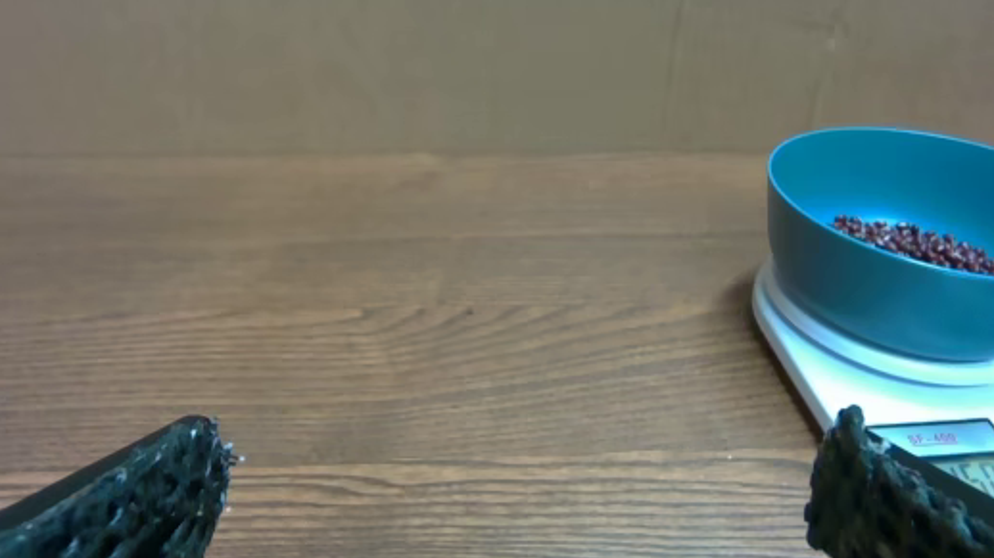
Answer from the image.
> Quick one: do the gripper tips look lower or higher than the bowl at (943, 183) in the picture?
Lower.
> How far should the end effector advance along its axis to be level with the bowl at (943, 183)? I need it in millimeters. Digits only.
288
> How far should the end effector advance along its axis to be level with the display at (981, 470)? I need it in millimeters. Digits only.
127
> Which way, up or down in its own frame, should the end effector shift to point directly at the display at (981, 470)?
down
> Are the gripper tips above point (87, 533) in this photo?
Yes.
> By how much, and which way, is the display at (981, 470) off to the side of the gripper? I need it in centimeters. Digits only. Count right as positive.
+19.9
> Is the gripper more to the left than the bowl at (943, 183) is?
Yes.
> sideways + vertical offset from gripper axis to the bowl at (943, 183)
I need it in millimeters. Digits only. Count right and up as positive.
(+256, -70)
